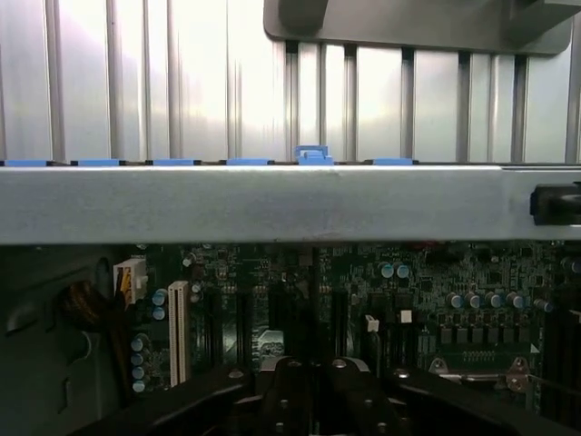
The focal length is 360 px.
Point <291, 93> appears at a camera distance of 243mm.
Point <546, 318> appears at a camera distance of 236mm.
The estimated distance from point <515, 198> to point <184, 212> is 74mm.
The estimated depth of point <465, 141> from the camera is 248mm.
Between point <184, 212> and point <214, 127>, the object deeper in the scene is point <214, 127>.
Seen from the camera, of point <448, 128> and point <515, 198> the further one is point <448, 128>.
